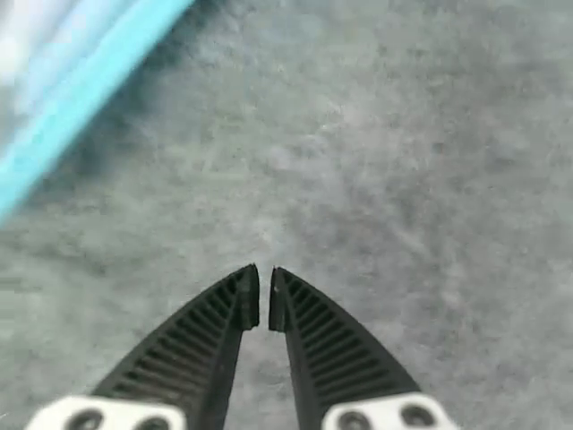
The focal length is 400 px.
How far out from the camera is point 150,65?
15.6 cm

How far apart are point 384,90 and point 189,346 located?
0.428ft

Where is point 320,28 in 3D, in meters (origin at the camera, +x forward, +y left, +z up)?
(0.165, -0.010, 0.076)

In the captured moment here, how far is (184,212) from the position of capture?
16.3cm

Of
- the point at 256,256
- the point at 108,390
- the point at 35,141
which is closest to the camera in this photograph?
the point at 108,390

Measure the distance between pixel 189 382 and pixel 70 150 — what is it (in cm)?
11.4

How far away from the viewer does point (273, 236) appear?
170mm

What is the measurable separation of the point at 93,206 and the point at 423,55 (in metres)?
0.15

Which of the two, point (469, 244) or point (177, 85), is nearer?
point (177, 85)

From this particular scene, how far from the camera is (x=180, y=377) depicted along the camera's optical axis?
8.2 centimetres

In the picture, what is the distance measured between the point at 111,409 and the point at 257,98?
0.12 meters

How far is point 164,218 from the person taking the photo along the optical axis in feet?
0.53

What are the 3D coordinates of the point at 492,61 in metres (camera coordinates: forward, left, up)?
(0.179, -0.087, 0.068)

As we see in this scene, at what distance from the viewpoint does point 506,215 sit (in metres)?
0.19

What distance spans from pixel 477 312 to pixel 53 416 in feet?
0.58

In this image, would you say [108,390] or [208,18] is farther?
[208,18]

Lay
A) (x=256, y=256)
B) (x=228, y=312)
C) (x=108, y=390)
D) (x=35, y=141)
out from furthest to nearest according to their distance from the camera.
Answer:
1. (x=256, y=256)
2. (x=35, y=141)
3. (x=228, y=312)
4. (x=108, y=390)

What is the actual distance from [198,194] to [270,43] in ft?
0.22

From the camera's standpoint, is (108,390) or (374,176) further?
(374,176)

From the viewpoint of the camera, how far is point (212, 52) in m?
0.16

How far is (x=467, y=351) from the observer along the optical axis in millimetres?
190

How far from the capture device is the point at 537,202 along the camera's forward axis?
188 mm

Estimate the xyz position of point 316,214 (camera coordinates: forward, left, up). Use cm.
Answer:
(17.2, -0.9, 0.0)
